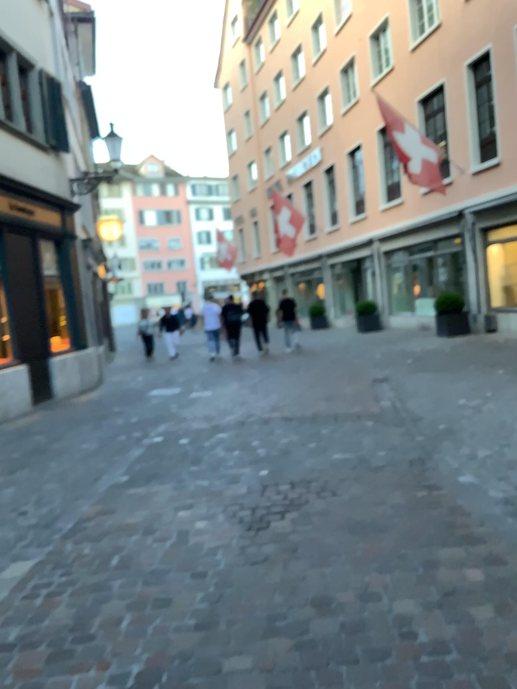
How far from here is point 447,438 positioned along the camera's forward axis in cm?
471

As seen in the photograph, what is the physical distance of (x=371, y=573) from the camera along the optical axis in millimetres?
2662

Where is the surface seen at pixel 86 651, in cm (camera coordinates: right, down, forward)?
(-67, 123, 226)

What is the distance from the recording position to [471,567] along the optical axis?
2.66 meters

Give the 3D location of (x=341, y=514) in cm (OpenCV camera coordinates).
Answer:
(50, 105, 344)

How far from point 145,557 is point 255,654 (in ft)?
3.71

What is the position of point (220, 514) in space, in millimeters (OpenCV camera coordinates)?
(-227, 1103, 3611)

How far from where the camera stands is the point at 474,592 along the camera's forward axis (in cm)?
244

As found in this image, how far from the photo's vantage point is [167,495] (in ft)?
13.4

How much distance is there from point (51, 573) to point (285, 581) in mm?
1275

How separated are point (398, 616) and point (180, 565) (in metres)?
1.15

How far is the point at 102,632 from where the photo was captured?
2.38 metres

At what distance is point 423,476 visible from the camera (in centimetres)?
399

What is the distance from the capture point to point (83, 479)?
4734mm

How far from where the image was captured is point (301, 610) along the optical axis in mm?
2387
